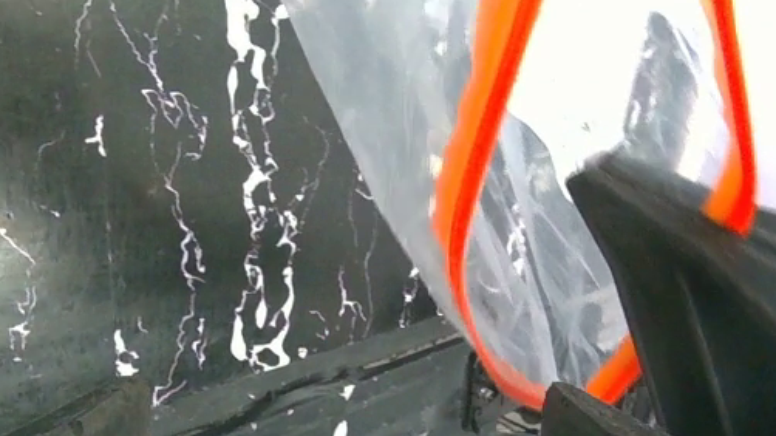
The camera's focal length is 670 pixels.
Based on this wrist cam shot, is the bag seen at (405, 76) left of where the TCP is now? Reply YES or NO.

NO

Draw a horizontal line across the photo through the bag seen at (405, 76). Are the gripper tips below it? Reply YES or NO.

YES

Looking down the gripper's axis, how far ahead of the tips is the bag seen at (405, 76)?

24.8 centimetres

